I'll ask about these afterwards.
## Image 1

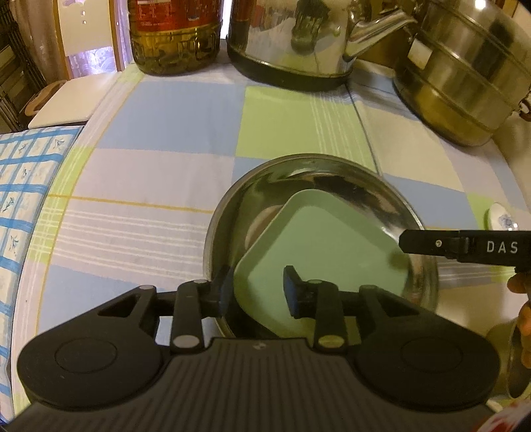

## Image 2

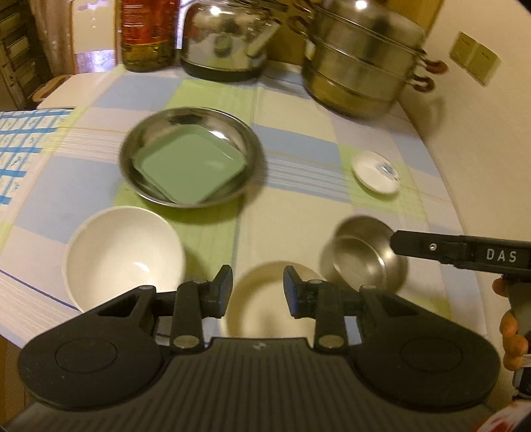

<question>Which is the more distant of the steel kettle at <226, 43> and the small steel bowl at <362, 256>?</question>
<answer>The steel kettle.</answer>
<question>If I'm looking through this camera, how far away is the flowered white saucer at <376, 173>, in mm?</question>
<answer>428 mm.</answer>
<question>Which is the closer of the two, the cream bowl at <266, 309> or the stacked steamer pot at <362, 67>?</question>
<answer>The cream bowl.</answer>
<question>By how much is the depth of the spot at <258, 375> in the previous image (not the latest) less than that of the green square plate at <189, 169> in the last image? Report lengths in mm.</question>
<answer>307 mm.</answer>
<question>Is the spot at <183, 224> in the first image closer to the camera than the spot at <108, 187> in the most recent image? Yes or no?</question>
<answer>Yes.</answer>
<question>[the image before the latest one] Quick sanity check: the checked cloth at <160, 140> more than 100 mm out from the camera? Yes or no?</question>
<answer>Yes.</answer>
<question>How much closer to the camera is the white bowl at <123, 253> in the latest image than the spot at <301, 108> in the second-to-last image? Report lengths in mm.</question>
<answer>84 mm.</answer>
